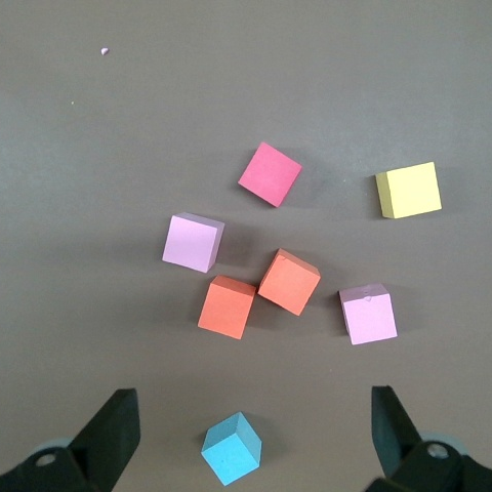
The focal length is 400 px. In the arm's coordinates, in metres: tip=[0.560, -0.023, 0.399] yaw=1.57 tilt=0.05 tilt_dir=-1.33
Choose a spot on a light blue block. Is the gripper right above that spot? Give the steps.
Light blue block: at (233, 445)
Where the gripper would land: (285, 259)
Offset right in the picture ≈ -0.076 m
Offset up in the picture ≈ -0.258 m
Picture right, in the arm's axes = (cos(yaw), sin(yaw)) = (cos(1.57), sin(1.57)) = (0.001, 1.000)
Picture up, in the arm's axes = (-sin(yaw), cos(yaw)) = (-1.000, 0.001)
Move = offset right × picture right + offset up × picture up = -0.076 × (0.001, 1.000) + (-0.258) × (-1.000, 0.001) = (0.258, -0.076) m
Target = tip + move = (0.560, -0.023) + (0.258, -0.076) = (0.818, -0.099) m
Length of the move = √(0.258² + (-0.076)²) = 0.269 m
Lined up (within 0.02 m)? 0.269 ≥ 0.02, so no
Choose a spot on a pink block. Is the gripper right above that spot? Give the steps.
Pink block: at (270, 176)
Where the gripper would land: (285, 259)
Offset right in the picture ≈ -0.017 m
Offset up in the picture ≈ 0.104 m
Picture right, in the arm's axes = (cos(yaw), sin(yaw)) = (cos(1.57), sin(1.57)) = (0.001, 1.000)
Picture up, in the arm's axes = (-sin(yaw), cos(yaw)) = (-1.000, 0.001)
Move = offset right × picture right + offset up × picture up = -0.017 × (0.001, 1.000) + 0.104 × (-1.000, 0.001) = (-0.104, -0.017) m
Target = tip + move = (0.560, -0.023) + (-0.104, -0.017) = (0.456, -0.040) m
Length of the move = √((-0.104)² + (-0.017)²) = 0.105 m
Lined up (within 0.02 m)? 0.105 ≥ 0.02, so no
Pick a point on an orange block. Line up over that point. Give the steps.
Orange block: at (290, 281)
Where the gripper would land: (285, 259)
Offset right in the picture ≈ 0.006 m
Offset up in the picture ≈ -0.028 m
Picture right, in the arm's axes = (cos(yaw), sin(yaw)) = (cos(1.57), sin(1.57)) = (0.001, 1.000)
Picture up, in the arm's axes = (-sin(yaw), cos(yaw)) = (-1.000, 0.001)
Move = offset right × picture right + offset up × picture up = 0.006 × (0.001, 1.000) + (-0.028) × (-1.000, 0.001) = (0.028, 0.006) m
Target = tip + move = (0.560, -0.023) + (0.028, 0.006) = (0.588, -0.017) m
Length of the move = √(0.028² + 0.006²) = 0.029 m
Lined up already (within 0.02 m)? 0.029 ≥ 0.02, so no
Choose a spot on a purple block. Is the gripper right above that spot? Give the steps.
Purple block: at (367, 302)
Where the gripper would land: (285, 259)
Offset right in the picture ≈ 0.105 m
Offset up in the picture ≈ -0.057 m
Picture right, in the arm's axes = (cos(yaw), sin(yaw)) = (cos(1.57), sin(1.57)) = (0.001, 1.000)
Picture up, in the arm's axes = (-sin(yaw), cos(yaw)) = (-1.000, 0.001)
Move = offset right × picture right + offset up × picture up = 0.105 × (0.001, 1.000) + (-0.057) × (-1.000, 0.001) = (0.057, 0.105) m
Target = tip + move = (0.560, -0.023) + (0.057, 0.105) = (0.617, 0.082) m
Length of the move = √(0.057² + 0.105²) = 0.119 m
Lined up (within 0.02 m)? 0.119 ≥ 0.02, so no
